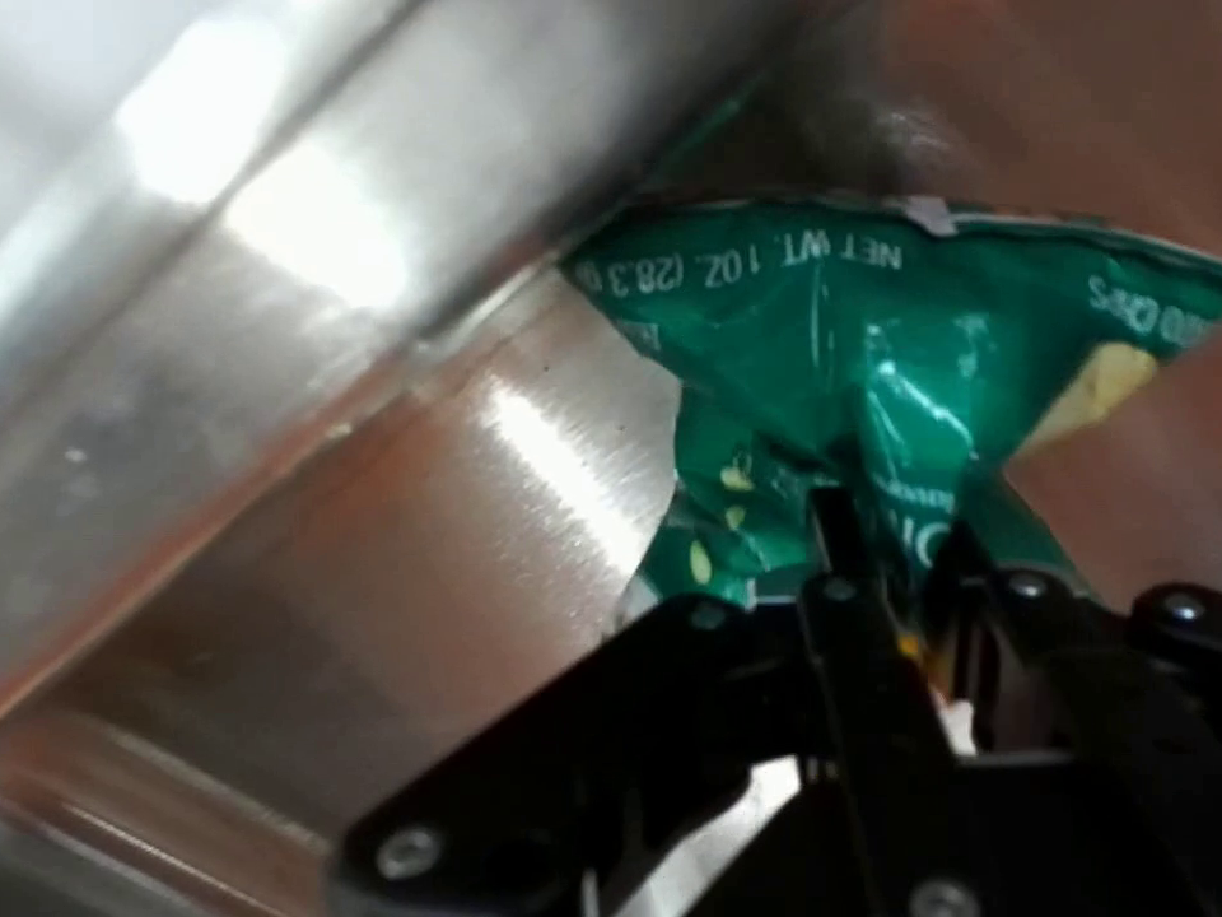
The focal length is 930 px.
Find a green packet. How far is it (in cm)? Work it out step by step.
Pixel: (892, 339)
Edge pixels: (917, 199), (936, 549)
Span in pixels = √((936 - 917)² + (549 - 199)²) = 351 px
True span ≈ 5.5 cm
Distance from the camera = focal length × true span / span in pixels = 930 × 5.5 / 351 = 14.6 cm
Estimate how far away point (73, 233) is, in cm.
8.9
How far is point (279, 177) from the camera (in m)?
0.086
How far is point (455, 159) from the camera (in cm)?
8.6
